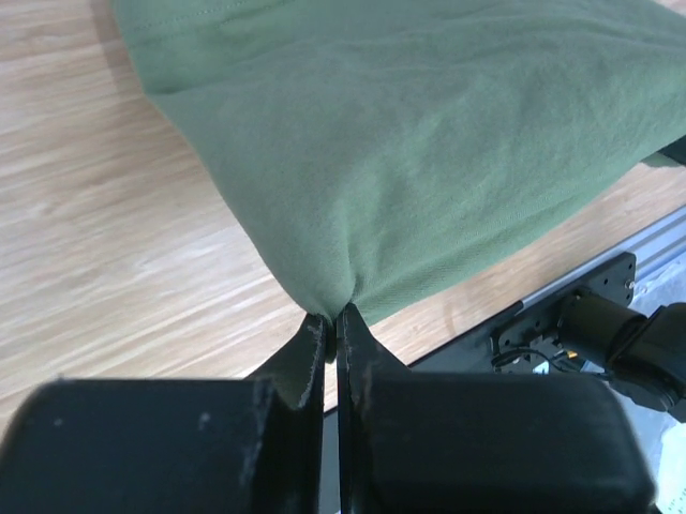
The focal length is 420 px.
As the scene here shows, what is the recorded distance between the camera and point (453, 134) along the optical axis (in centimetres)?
14.4

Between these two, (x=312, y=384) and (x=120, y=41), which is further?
(x=120, y=41)

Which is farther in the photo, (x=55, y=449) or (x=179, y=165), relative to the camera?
(x=179, y=165)

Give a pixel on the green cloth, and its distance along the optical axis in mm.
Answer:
[429,139], 142 mm

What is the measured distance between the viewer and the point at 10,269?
21.2 centimetres

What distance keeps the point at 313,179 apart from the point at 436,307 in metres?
0.249

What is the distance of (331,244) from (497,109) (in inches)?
3.07

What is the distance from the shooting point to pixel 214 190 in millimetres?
245

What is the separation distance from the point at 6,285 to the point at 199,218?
0.333 ft

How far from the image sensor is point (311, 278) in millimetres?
126

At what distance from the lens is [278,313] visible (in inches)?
11.43

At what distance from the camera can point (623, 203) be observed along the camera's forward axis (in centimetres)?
42.8

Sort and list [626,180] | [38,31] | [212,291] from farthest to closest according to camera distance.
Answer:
[626,180] → [212,291] → [38,31]

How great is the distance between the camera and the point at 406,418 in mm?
32

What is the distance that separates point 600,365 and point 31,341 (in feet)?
1.435

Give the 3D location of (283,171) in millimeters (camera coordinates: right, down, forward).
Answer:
(-20, -29, 138)

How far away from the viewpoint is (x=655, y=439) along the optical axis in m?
0.656

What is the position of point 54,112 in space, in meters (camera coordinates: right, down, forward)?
(-0.139, -0.070, 0.200)
